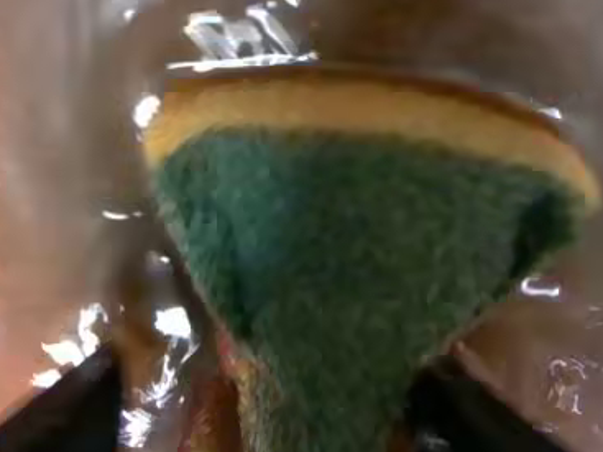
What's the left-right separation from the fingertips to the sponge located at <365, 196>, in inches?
0.5 inches to the right
